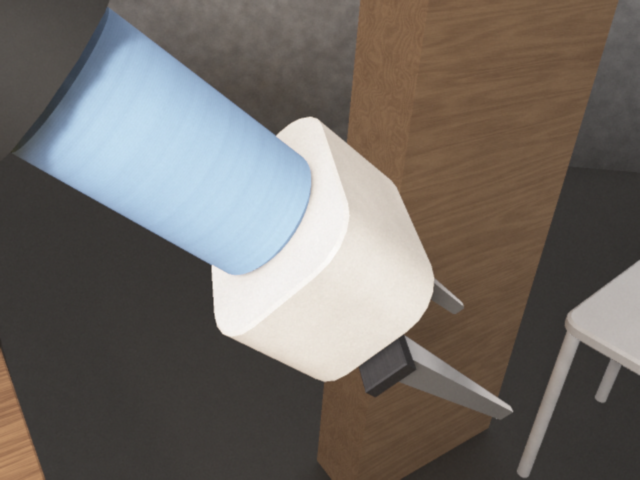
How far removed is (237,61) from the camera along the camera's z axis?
9.306ft

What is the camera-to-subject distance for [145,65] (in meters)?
0.155

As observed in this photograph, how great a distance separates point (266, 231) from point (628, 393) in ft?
5.913

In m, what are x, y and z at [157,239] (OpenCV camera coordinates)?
(-0.584, -0.002, 2.210)

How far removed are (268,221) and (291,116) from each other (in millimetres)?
2844

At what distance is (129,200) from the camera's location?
16.5cm

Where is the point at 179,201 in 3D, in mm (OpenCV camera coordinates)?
(-38, -10, 167)

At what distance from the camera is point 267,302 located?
0.182m

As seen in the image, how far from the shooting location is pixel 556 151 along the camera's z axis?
1128 mm

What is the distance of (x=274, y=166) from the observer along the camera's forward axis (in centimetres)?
18.0

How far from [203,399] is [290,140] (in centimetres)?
146.3

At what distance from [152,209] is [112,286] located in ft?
6.236

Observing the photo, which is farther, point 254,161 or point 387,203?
point 387,203

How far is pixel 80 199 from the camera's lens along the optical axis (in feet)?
7.937

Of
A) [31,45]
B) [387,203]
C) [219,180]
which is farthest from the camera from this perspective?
[387,203]

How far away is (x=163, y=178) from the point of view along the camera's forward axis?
16.2 centimetres

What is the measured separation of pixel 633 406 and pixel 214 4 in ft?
7.358

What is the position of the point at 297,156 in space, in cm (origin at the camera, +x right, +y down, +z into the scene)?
(-0.7, -2.6, 19.3)

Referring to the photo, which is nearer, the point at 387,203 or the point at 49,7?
the point at 49,7

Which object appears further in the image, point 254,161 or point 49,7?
point 254,161

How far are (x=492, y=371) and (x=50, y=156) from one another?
1.384m

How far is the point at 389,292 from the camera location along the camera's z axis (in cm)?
18.6

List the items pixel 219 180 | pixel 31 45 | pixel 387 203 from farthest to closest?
pixel 387 203 → pixel 219 180 → pixel 31 45
